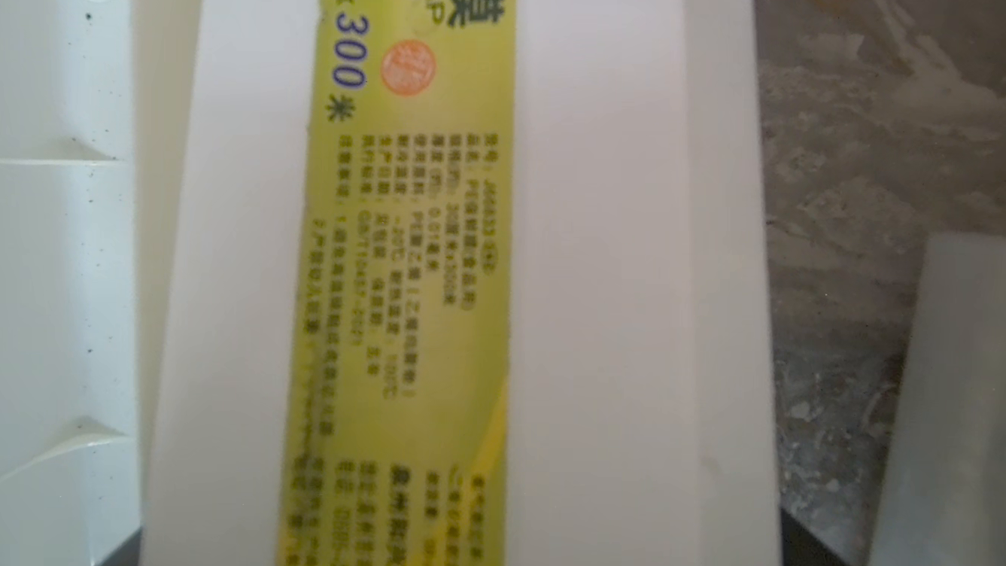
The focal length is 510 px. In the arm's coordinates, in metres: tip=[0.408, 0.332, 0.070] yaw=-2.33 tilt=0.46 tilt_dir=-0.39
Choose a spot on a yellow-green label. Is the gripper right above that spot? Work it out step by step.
Yellow-green label: pixel (393, 505)
Spot straight below the gripper: (475, 507)
Error right in the picture: about -0.005 m
Error up in the picture: about 0.017 m
Picture right, in the arm's axes = (cos(yaw), sin(yaw)) = (cos(-2.33), sin(-2.33)) = (-0.688, -0.725)
Picture up, in the arm's axes = (-sin(yaw), cos(yaw)) = (0.725, -0.688)
Move = error right * picture right + error up * picture up = -0.005 * (-0.688, -0.725) + 0.017 * (0.725, -0.688) = (0.016, -0.008) m
Target = tip + move = (0.408, 0.332) + (0.016, -0.008) = (0.424, 0.324) m
Distance to move = sqrt(0.016^2 + (-0.008)^2) = 0.018 m
Lined up (within 0.02 m)? 0.018 < 0.02, so yes
